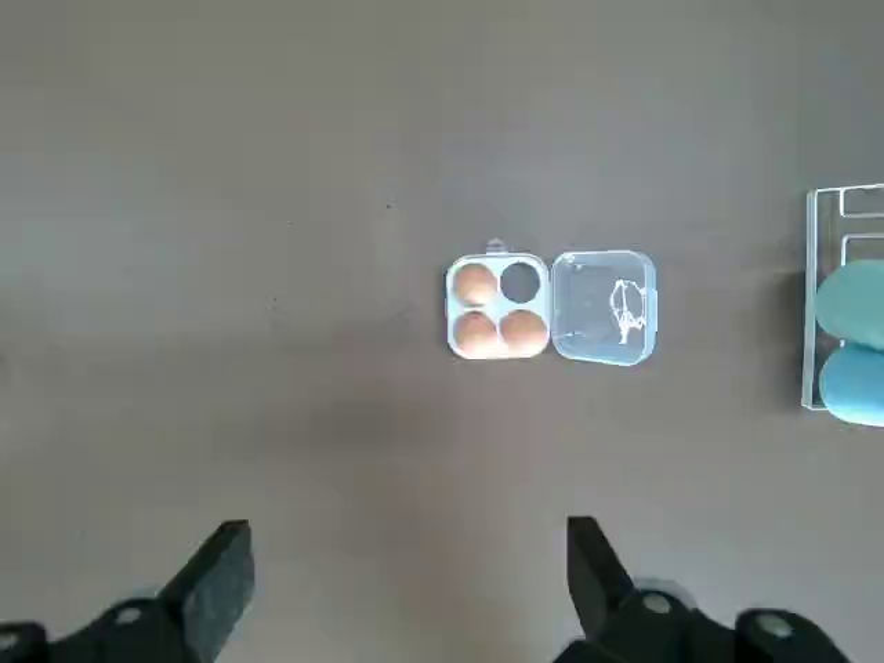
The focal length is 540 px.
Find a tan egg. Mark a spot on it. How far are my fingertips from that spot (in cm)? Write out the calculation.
Where the fingertips would meet: at (414, 521), depth ≈ 15.6 cm
Tan egg: at (474, 279), depth ≈ 52.7 cm
Forward = object depth - fingertip depth = 52.7 - 15.6 = 37.1 cm
Right of the fingertips ≈ 3.9 cm
Down from the fingertips ≈ -10.8 cm
Distance = sqrt(forward^2 + right^2 + down^2) = sqrt(37.1^2 + 3.9^2 + (-10.8)^2) = 38.8 cm
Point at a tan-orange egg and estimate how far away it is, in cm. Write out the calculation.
Pixel: (477, 339)
Edge pixels: (477, 312), (477, 358)
Size in the image = 358 - 312 = 46 px
Real size ≈ 4.5 cm
Depth = focal length * real size / size in the image = 540 * 4.5 / 46 = 52.8 cm
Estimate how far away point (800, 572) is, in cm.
59.1
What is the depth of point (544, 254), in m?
0.559
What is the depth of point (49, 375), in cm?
59.2
